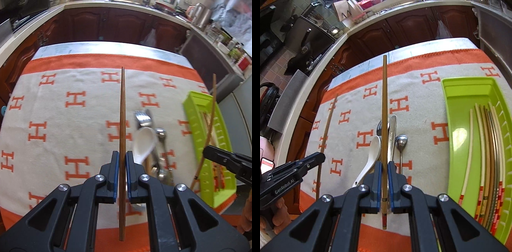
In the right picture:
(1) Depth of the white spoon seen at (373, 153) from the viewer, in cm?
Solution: 23.6cm.
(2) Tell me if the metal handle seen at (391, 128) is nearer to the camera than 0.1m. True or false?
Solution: False.
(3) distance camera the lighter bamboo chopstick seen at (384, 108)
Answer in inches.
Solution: 5.5in.
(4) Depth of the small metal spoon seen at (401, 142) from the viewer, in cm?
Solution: 22.3cm.
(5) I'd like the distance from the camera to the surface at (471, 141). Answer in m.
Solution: 0.161m.
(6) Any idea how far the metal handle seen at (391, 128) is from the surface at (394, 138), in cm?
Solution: 2.5cm.
